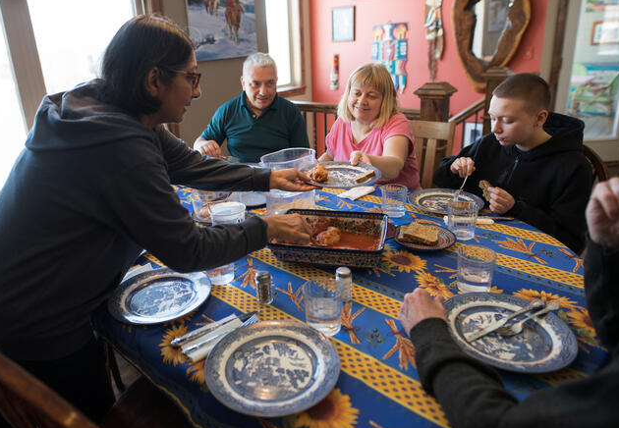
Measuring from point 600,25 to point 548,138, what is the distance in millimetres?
3878

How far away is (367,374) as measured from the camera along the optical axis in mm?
836

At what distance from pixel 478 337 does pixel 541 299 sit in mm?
260

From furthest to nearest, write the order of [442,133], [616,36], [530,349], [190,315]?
[616,36] > [442,133] > [190,315] > [530,349]

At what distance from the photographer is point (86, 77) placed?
2.96m

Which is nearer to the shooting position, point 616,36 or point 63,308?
point 63,308

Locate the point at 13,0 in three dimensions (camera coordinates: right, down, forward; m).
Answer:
(-1.75, -1.27, 2.41)

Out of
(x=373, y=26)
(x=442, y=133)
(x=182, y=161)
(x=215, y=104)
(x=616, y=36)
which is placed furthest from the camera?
(x=373, y=26)

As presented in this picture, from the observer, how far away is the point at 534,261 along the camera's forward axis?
1.27 metres

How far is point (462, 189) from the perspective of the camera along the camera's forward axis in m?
2.04

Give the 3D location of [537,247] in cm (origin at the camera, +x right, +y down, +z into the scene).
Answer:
(77, 11, 136)

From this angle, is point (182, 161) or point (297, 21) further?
point (297, 21)

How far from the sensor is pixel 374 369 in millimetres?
848

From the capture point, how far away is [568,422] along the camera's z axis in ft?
1.83

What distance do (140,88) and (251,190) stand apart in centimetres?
64

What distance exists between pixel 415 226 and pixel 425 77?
4.47 meters

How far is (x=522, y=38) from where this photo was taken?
14.8ft

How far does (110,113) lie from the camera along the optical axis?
1.02 m

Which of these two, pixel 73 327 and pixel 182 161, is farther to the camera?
pixel 182 161

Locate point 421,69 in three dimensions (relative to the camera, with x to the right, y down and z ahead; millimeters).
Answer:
(1460, -1897, 5323)

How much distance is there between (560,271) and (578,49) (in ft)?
15.1

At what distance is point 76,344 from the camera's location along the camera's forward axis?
111cm

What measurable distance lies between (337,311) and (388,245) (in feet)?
1.63
